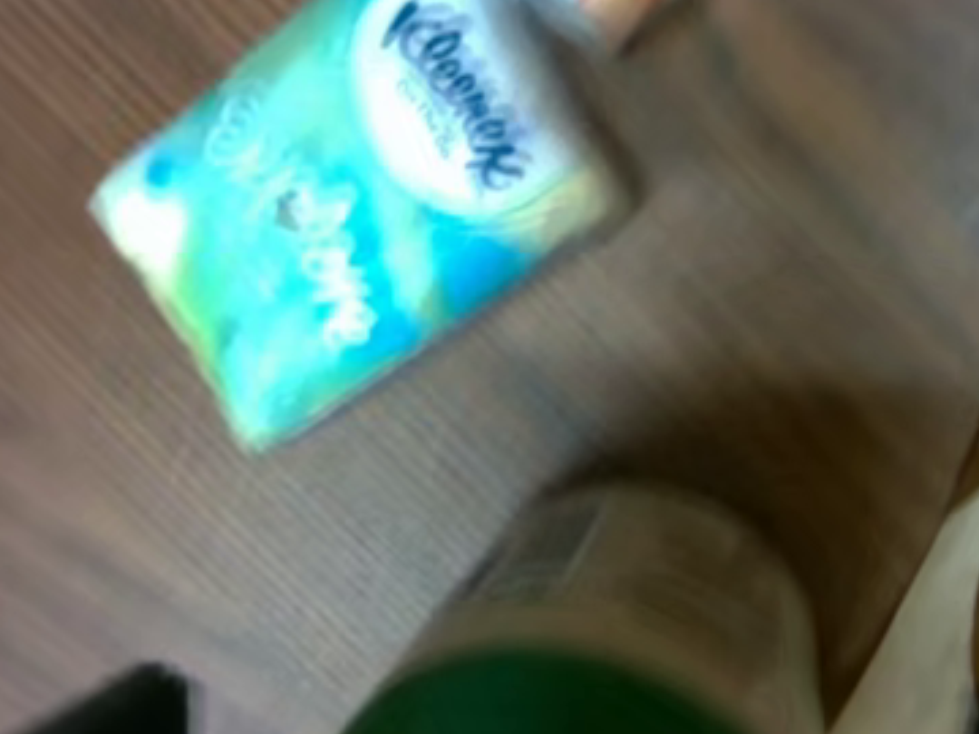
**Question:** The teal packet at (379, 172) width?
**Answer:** 0.051 m

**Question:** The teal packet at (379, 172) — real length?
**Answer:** 0.074 m

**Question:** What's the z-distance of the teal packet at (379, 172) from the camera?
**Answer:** 0.129 m

